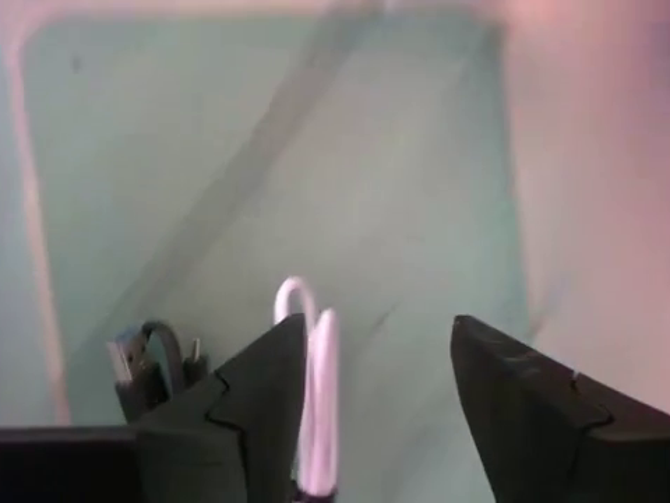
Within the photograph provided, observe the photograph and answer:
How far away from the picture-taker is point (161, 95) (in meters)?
0.15

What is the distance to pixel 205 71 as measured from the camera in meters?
0.15

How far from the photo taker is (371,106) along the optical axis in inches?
6.32

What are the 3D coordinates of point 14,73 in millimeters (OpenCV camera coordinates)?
(-98, -55, 139)

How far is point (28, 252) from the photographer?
13.9cm

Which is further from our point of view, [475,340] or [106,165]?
[106,165]

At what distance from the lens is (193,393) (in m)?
0.07

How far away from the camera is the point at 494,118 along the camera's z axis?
17.0 cm

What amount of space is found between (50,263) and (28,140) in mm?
38

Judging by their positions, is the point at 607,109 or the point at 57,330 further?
the point at 607,109

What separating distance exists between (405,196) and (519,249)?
0.05 meters

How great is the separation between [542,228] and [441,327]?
0.183 ft

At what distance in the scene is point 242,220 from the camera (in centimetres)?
15.1

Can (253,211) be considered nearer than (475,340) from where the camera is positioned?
No

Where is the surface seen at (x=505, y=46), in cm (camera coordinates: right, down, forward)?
(6.5, -7.8, 17.1)

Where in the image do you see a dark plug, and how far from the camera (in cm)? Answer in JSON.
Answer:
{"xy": [138, 361], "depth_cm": 13.1}

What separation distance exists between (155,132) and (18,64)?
0.144 feet

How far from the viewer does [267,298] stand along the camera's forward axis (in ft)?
0.50
